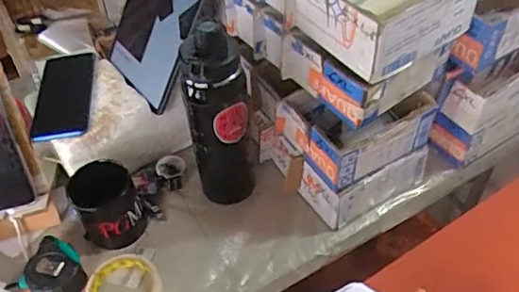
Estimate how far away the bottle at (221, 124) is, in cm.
66.9
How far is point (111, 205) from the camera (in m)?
0.68
